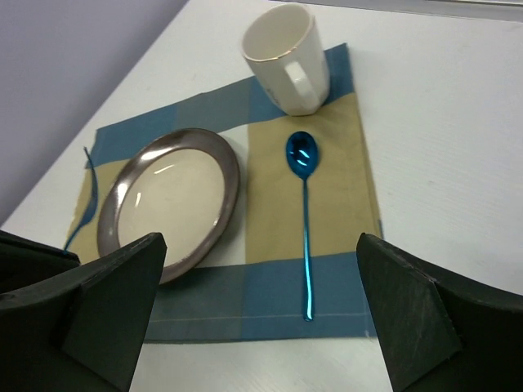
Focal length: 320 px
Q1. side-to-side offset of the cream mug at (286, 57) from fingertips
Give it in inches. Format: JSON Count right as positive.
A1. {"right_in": 1.0}

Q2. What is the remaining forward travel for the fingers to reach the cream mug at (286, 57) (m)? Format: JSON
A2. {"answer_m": 0.234}

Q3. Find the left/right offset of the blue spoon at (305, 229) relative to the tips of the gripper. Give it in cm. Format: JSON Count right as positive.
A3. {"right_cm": 4.9}

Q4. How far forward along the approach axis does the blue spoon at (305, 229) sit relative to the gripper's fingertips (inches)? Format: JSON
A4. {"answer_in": 4.6}

